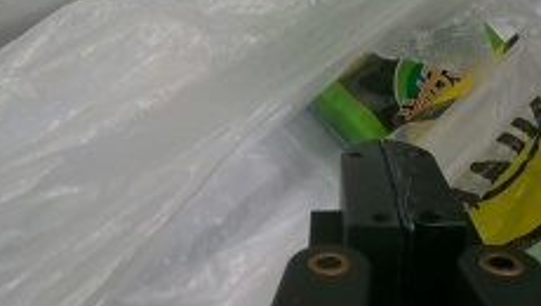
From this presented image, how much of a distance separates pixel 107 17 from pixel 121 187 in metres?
0.063

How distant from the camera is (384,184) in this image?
0.091 metres

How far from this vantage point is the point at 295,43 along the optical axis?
0.662ft

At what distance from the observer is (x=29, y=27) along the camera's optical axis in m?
0.176

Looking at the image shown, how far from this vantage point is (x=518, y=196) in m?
0.184

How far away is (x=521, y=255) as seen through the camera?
0.237 ft

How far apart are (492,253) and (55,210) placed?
12.5 centimetres

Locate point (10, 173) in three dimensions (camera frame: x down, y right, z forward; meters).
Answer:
(0.006, -0.074, 0.155)

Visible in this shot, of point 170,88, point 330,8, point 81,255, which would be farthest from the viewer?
point 330,8

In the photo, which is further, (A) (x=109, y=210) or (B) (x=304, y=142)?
(B) (x=304, y=142)

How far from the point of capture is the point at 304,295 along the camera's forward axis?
0.066 m

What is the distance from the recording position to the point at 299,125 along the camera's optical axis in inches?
7.52

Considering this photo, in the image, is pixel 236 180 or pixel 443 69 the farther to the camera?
pixel 443 69

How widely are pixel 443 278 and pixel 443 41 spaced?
0.523ft

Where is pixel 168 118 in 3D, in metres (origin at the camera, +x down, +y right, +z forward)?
(-0.011, -0.033, 0.174)

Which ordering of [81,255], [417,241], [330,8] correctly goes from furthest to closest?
1. [330,8]
2. [81,255]
3. [417,241]

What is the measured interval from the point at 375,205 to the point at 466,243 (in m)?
0.016

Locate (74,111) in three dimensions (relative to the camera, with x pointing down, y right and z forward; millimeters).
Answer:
(-13, -60, 168)

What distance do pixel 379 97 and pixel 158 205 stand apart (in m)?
0.089

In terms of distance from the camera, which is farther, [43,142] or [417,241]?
[43,142]

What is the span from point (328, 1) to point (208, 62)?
62 mm

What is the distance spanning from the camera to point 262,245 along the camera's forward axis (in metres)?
0.164

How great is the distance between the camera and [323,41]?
0.674 feet
